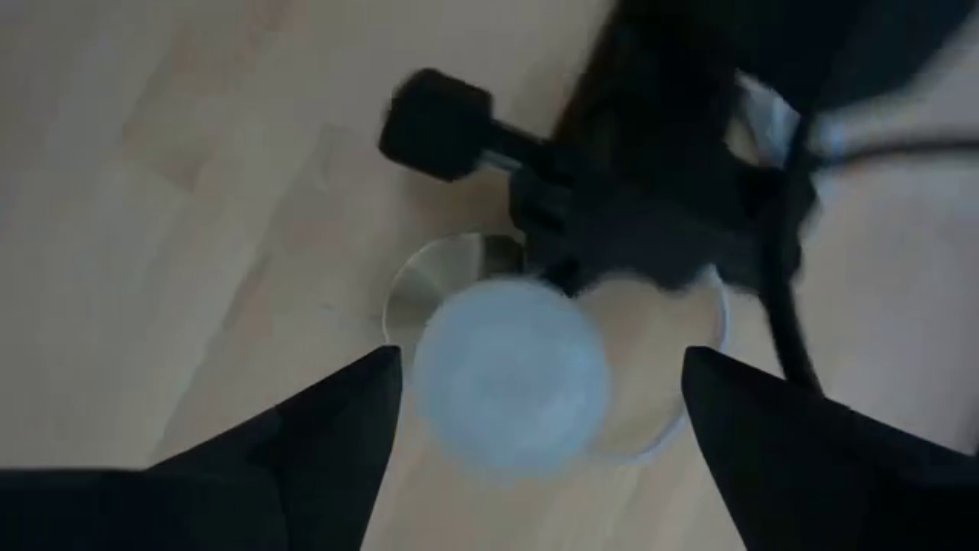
* **the bulb located at [513, 384] grasp width (cm):** 5.9
